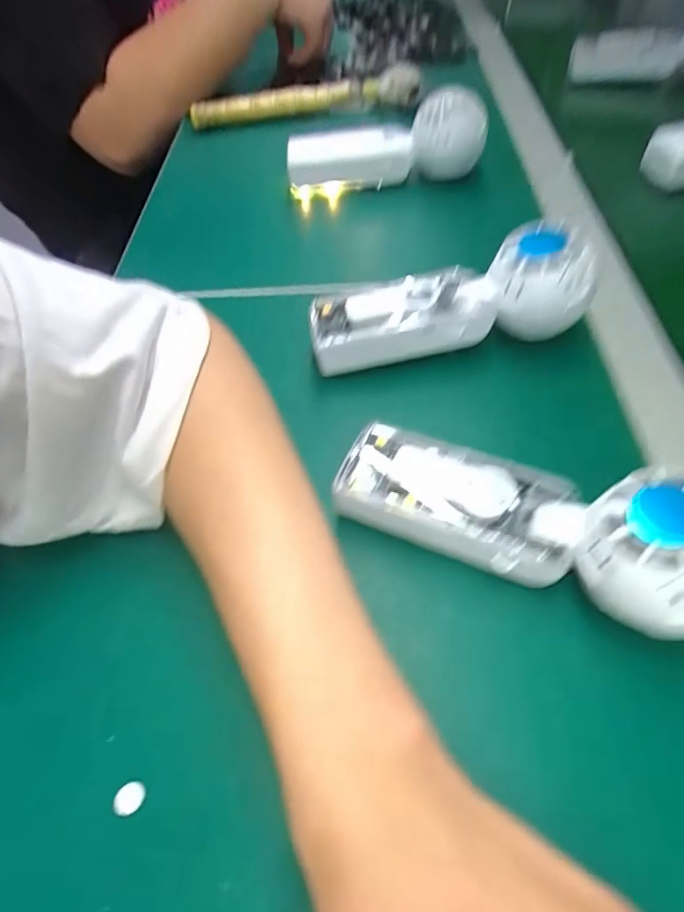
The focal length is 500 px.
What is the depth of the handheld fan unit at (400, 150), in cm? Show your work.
Edges: (289, 186), (488, 120)
Actual span: about 18.7 cm
Apparent span = sqrt((488 - 289)^2 + (186 - 120)^2) = 210 px
Depth = focal length * actual span / apparent span = 500 * 18.7 / 210 = 44.5 cm
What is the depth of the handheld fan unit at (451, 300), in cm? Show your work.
Edges: (315, 359), (595, 260)
Actual span: about 17.9 cm
Apparent span = sqrt((595 - 315)^2 + (359 - 260)^2) = 297 px
Depth = focal length * actual span / apparent span = 500 * 17.9 / 297 = 30.1 cm
